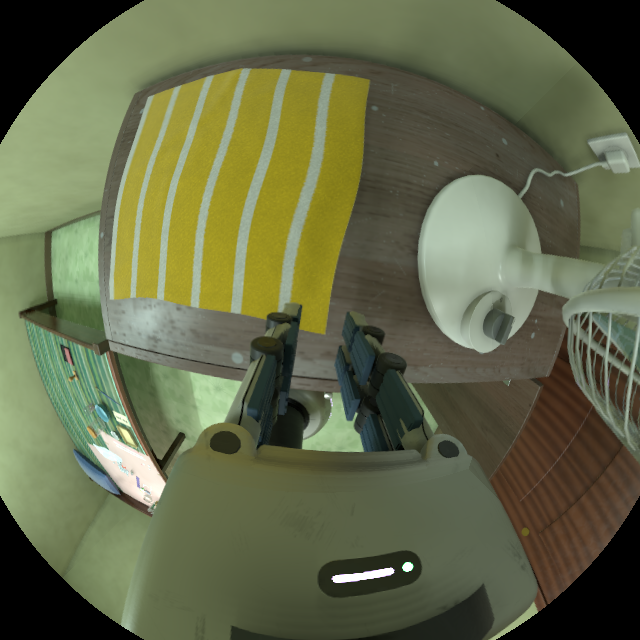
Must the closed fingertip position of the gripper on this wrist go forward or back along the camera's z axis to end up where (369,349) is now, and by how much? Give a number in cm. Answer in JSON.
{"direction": "back", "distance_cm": 4.0}

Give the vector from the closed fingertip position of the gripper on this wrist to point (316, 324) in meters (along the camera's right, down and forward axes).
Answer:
(-0.004, -0.016, 0.072)

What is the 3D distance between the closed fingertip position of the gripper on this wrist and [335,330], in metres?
0.078

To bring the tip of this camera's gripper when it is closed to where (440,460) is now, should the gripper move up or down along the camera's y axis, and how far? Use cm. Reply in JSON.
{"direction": "down", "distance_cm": 1.8}

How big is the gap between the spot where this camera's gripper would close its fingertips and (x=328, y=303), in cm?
7.6

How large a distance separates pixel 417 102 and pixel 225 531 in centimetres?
33.7

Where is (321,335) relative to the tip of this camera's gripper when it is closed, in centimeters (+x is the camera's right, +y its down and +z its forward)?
(0.1, -0.4, 7.7)

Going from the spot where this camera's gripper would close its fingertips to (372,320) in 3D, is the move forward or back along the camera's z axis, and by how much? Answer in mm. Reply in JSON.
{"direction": "forward", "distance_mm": 73}

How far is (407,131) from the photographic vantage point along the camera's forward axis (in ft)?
0.525

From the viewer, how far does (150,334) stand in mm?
224

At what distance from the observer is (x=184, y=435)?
1.303 m

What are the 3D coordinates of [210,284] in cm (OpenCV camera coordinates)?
(-11.4, -3.7, 20.7)

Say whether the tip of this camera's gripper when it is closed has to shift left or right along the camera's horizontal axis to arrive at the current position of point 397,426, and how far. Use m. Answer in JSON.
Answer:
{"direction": "right", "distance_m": 0.029}

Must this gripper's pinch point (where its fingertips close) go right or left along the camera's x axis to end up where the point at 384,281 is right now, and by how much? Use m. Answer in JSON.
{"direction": "right", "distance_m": 0.064}

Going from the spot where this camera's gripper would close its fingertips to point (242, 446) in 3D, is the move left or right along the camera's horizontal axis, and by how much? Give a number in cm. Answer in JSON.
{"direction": "left", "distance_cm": 1.9}

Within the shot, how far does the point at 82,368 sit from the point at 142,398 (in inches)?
25.45

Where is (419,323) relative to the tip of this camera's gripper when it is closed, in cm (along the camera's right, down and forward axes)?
(10.8, -1.7, 7.5)

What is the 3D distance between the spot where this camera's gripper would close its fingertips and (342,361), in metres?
0.018

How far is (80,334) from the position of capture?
0.633 m

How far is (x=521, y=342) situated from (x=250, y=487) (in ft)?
1.237
